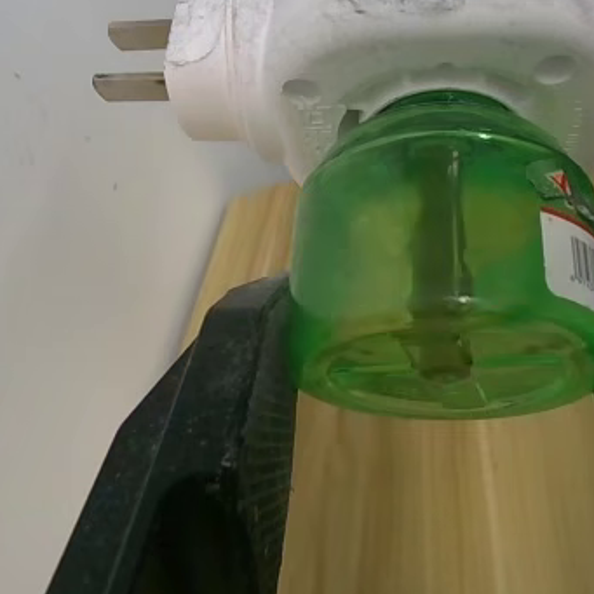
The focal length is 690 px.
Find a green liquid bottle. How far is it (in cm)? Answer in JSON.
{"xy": [450, 291], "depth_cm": 7.3}
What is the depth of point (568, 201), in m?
0.082
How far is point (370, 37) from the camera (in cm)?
8.7
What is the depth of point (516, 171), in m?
0.080
